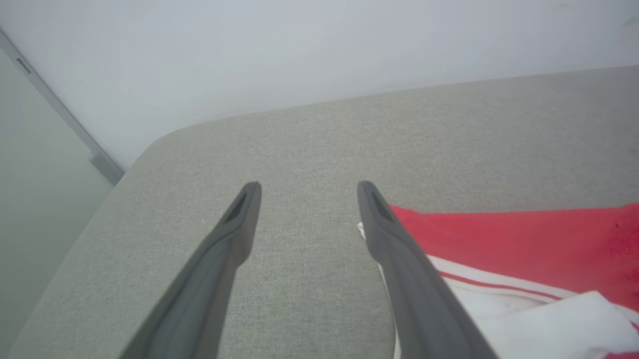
[request] Check which of the point at (137, 102) and the point at (124, 170) is farther from the camera.
[reply] the point at (124, 170)
[request] Need depth of the point at (422, 12) from the camera.
[reply] 51.6 cm
[request] what depth is the point at (439, 226) at
[reply] 22.7 cm
[request] The point at (338, 126) closer than the point at (331, 311)? Reply YES or NO.
[reply] NO
[request] Find the distance between the point at (449, 26) and the camera.
[reply] 53.5 cm
